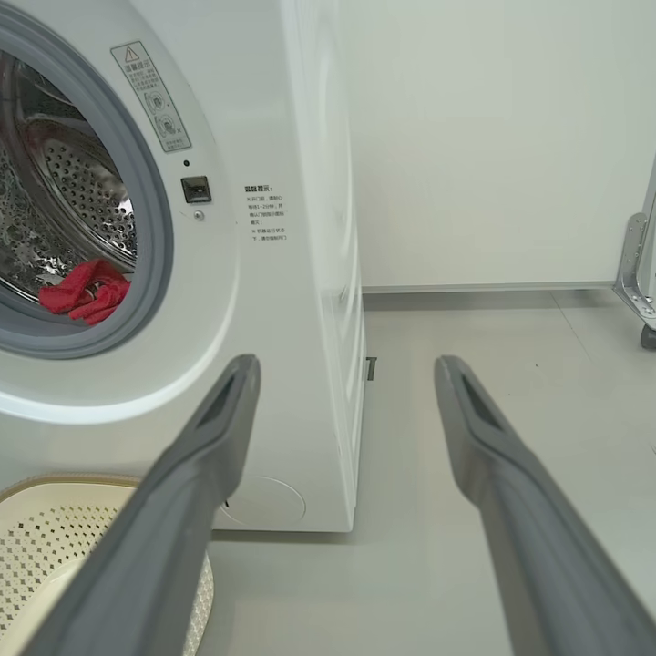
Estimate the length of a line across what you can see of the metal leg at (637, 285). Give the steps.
Physical size: about 23.6 cm
Endpoints: (626, 231), (651, 349)
Apparent size = sqrt((651 - 626)^2 + (349 - 231)^2) = 121 px
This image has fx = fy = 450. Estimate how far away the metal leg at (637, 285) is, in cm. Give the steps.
Depth = focal length * physical size / apparent size = 450 * 23.6 / 121 = 87.8 cm
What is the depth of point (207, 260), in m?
0.390
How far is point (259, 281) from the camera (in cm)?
37.6
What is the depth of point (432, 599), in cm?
50.0
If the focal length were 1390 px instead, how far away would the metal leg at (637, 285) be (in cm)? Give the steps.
Depth = focal length * physical size / apparent size = 1390 * 23.6 / 121 = 271.1 cm
